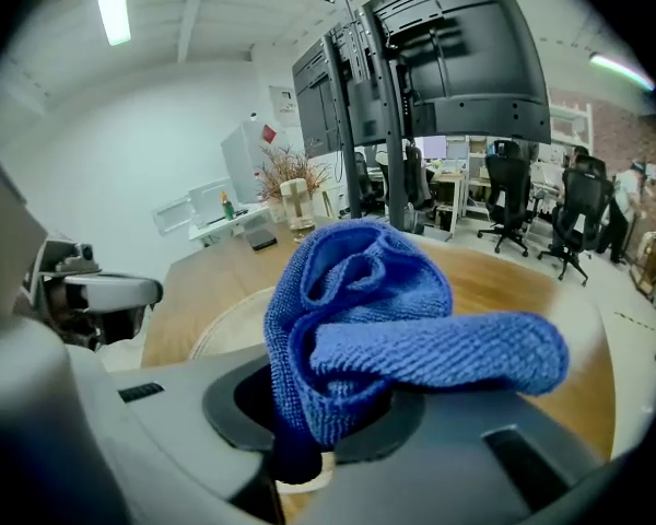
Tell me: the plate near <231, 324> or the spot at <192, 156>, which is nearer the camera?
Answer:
the plate near <231, 324>
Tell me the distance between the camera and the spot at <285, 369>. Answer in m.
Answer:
0.064 m
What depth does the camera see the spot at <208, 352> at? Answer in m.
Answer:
0.172 m
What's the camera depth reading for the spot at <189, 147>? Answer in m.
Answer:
1.198 m
